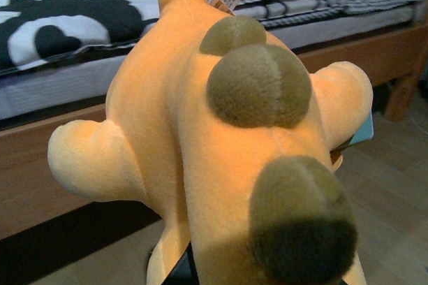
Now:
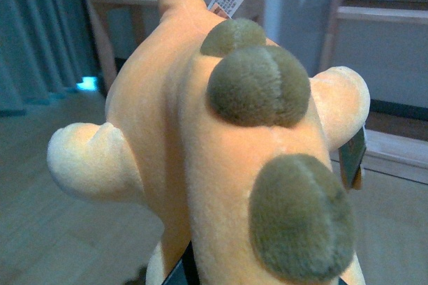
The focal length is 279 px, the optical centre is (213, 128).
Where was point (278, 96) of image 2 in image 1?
[279, 97]
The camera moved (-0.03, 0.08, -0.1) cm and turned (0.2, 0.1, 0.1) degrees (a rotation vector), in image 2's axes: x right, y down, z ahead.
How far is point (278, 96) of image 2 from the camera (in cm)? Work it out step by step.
Same point in image 1: (279, 97)
Lens distortion: small
Corrected for the turn = (279, 97) rotated by (-0.2, -0.1, -0.1) degrees = (278, 98)
Shift in y = 98 - 96 = 2 px, too small to triangulate
Depth by eye ~ 6.1 cm
